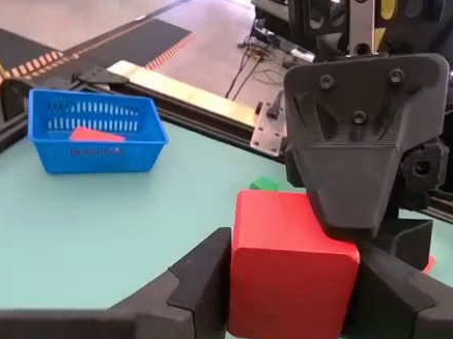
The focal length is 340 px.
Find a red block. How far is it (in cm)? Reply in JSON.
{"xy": [289, 262], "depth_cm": 8.1}
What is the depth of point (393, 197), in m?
0.152
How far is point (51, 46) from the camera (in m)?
2.346
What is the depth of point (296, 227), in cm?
8.9
